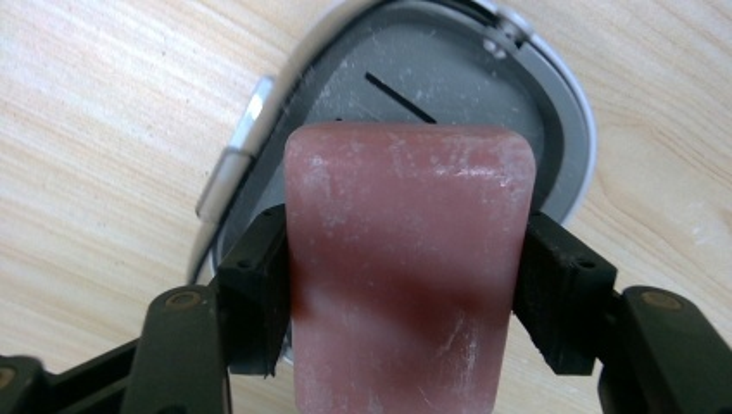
From the camera, how far is the spot at (580, 371)? Reply in plain English.
=> It's 0.075 m away.
how far apart the spot at (21, 328) and the reddish-brown rounded soap bar located at (406, 259)
Reply in plain English.
=> Approximately 0.233 m.
Quick sanity check: the reddish-brown rounded soap bar located at (406, 259) more than 0.03 m out from the camera?
=> Yes
Estimate the real-world distance between the spot at (26, 276) and the spot at (315, 359). Reply in plain English.
=> Just about 0.183 m.
